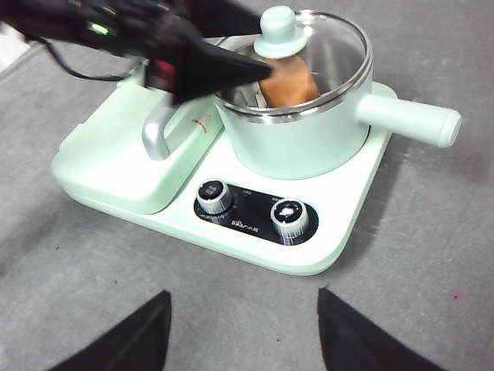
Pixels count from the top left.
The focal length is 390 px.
Whats the length of the side handle located at [429, 124]
3 inches.
How wide do my fingers need to spread to hold the side handle located at [429, 124]?
1 inch.
Measure how far the pot located at [299, 141] and the side handle located at [429, 124] are from each other.
4 inches.
Tell me how far into the scene the knob located at [288, 214] sits, measured from the camera.
14 inches.
Along the viewing direction, how far away is the pot?
14 inches.
